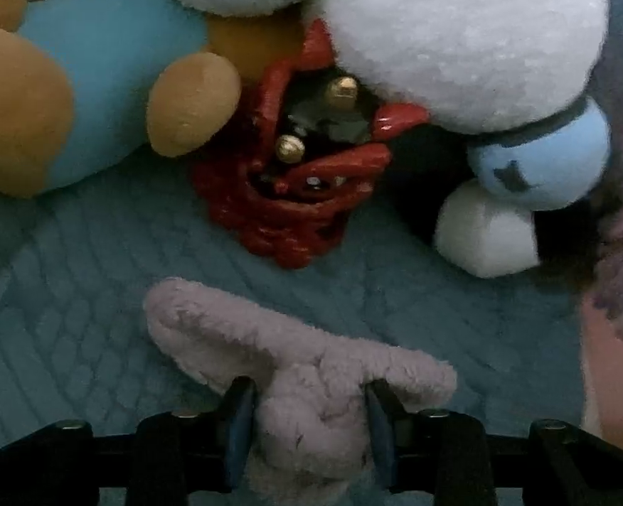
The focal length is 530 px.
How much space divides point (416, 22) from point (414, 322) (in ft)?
0.46

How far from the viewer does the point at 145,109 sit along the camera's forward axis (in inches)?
6.91

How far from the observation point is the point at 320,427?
0.459 ft

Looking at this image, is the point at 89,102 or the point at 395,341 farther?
the point at 395,341

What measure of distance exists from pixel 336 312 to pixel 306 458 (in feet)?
0.32

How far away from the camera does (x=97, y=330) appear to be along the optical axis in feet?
0.58

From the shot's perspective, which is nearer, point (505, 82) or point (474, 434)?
point (474, 434)

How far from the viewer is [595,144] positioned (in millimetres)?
204

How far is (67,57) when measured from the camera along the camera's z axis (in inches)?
6.00

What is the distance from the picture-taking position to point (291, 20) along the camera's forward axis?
0.610 feet

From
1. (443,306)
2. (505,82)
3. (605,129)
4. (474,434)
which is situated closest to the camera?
(474,434)

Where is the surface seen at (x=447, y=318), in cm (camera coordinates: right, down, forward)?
(6.6, 3.1, 25.8)

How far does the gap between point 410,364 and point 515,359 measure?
0.440 feet

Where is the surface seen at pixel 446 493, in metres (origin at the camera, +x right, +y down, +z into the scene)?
(0.020, 0.036, 0.074)

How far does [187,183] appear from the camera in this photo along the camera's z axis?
0.23 metres

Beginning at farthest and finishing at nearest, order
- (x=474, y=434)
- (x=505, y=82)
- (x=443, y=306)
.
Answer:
(x=443, y=306), (x=505, y=82), (x=474, y=434)

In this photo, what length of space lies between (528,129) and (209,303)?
137mm

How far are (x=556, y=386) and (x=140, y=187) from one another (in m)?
0.23

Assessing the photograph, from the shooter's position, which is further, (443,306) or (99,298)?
(443,306)

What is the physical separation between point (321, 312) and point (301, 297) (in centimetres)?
1.1

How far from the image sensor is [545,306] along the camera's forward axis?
0.968 ft

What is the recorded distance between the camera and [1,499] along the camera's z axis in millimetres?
64

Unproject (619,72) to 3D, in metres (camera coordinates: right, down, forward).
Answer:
(0.176, -0.106, 0.263)
